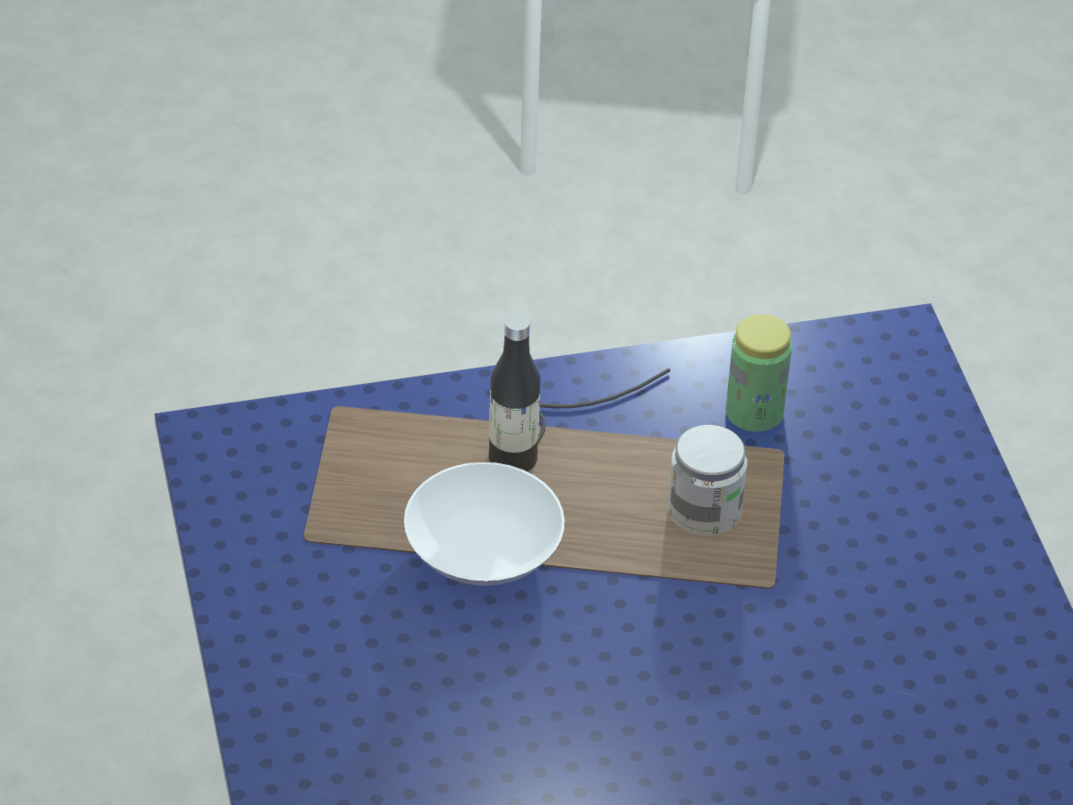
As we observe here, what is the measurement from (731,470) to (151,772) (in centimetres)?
121.7

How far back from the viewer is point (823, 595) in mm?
3579

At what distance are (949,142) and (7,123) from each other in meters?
1.68

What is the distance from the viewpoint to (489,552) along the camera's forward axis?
3.60m

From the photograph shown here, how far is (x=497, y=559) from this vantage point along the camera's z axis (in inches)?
141.53

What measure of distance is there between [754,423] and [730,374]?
71mm

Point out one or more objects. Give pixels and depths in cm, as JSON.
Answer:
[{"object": "bowl", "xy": [484, 522], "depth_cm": 363.6}]

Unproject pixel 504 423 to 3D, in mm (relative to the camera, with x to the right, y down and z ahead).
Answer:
(-38, 25, 3637)

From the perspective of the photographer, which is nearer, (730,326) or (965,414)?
(965,414)

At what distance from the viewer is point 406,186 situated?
528.8 cm

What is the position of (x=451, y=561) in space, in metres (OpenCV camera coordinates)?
(-0.101, 0.188, 3.590)

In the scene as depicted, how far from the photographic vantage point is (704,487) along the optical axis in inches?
140.51

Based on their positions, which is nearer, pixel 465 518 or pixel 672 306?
pixel 465 518

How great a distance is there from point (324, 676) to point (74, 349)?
164.6 cm

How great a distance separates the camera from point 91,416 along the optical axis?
15.991ft

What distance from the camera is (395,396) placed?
3.79 m

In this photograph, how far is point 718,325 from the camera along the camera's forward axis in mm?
5064

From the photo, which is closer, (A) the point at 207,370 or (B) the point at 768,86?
(A) the point at 207,370
